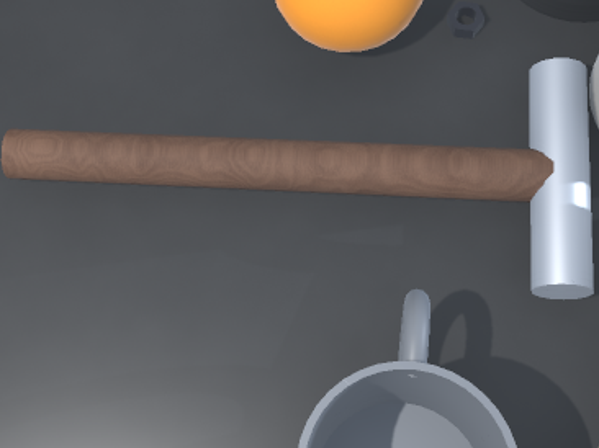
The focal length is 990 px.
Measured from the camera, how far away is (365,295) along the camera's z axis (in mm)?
466

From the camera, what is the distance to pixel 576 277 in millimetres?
437

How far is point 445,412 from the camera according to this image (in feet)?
1.410

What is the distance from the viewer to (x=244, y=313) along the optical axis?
46.6cm

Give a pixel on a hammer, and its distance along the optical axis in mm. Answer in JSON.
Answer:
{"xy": [369, 170], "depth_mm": 460}
